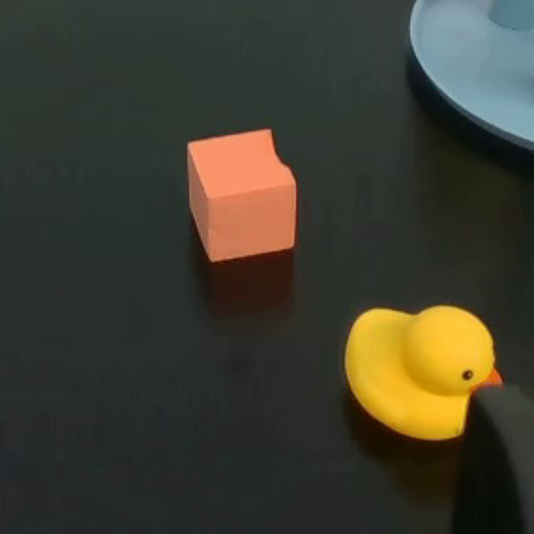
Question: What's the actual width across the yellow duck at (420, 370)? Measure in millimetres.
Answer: 50 mm.

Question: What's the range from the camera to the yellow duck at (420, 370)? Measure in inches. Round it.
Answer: 15 in.

